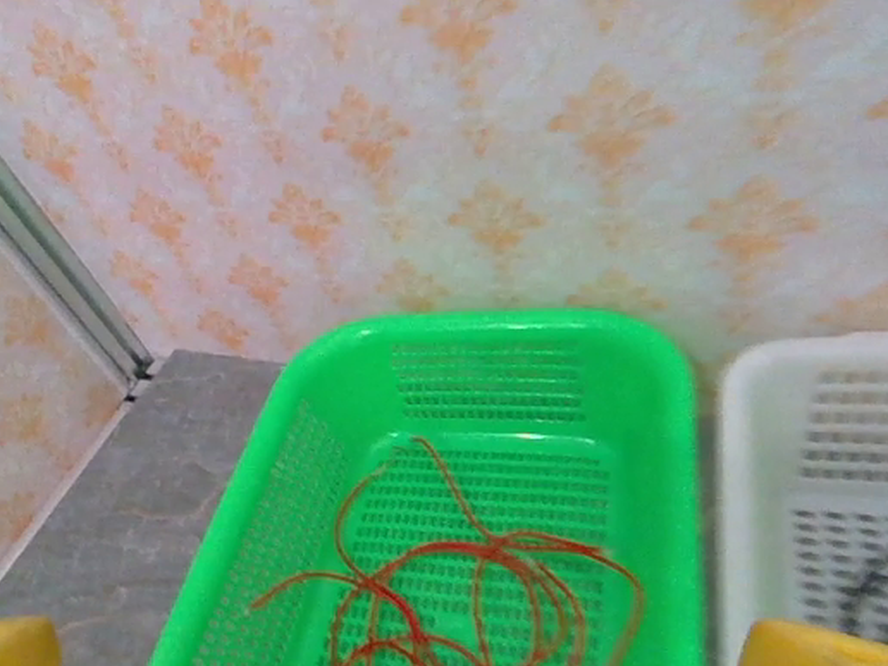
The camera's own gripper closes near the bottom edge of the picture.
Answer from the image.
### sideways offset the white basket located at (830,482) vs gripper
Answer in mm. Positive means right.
+258

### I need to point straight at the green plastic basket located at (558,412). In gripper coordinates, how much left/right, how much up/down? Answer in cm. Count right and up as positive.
+11.2, -14.4

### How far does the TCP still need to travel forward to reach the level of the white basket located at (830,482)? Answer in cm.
27.0

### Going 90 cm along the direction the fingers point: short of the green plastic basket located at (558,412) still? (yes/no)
no

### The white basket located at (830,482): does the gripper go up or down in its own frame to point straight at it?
down

